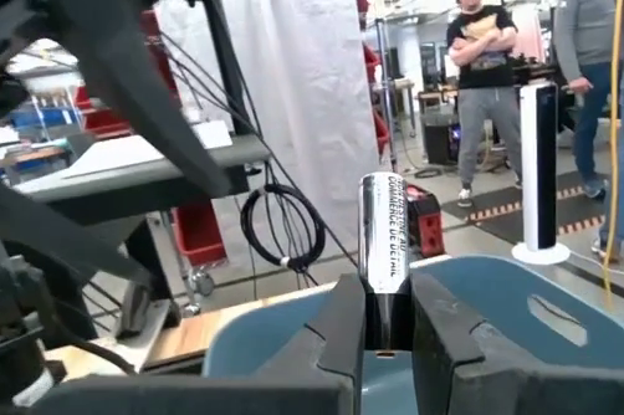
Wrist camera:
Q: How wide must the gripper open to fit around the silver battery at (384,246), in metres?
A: ~0.014 metres
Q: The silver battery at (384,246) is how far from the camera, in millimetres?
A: ~108 millimetres
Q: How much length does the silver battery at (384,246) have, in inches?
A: ~1.9 inches
